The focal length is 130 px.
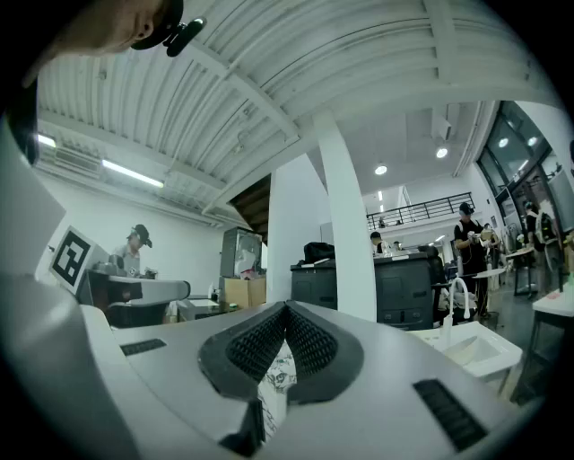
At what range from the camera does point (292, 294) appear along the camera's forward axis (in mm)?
1274

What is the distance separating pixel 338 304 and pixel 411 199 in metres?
6.47

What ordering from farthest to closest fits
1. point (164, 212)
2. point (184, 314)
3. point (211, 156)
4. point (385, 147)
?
point (385, 147) → point (164, 212) → point (211, 156) → point (184, 314)

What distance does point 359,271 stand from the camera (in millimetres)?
696

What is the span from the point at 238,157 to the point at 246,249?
143.7 cm

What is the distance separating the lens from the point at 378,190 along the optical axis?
5.35 metres

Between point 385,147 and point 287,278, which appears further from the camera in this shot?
point 385,147

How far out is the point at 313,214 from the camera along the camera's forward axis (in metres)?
2.47

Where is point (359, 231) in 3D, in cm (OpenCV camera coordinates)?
(41.6, -0.8, 74.9)

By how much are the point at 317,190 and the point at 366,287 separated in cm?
262.2

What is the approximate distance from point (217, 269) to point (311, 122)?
3.65m

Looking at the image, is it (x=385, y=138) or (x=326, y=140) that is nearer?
(x=326, y=140)

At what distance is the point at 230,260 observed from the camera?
6.682ft

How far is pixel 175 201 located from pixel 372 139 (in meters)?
5.74

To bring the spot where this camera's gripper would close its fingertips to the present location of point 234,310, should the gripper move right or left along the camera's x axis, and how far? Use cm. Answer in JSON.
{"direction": "left", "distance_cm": 54.1}

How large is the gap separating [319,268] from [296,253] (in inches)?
24.56

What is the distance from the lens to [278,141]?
1.52 metres

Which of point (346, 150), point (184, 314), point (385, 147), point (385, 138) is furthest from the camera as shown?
point (385, 147)

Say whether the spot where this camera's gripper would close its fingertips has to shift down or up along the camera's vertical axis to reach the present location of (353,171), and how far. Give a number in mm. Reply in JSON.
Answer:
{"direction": "up", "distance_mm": 498}

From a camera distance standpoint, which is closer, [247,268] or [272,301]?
[272,301]

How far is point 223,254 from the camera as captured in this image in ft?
7.22

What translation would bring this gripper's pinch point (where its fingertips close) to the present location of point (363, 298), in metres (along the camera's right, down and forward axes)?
(0.414, 0.306, 0.534)

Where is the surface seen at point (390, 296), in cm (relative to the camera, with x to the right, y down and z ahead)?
(77.9, 49.2, 83.8)

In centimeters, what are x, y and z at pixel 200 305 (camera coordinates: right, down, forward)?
(-95.7, 78.2, 121.2)

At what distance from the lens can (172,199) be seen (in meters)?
2.55

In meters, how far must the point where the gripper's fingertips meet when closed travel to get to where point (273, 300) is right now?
1.38

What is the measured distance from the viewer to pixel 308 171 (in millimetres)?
2738
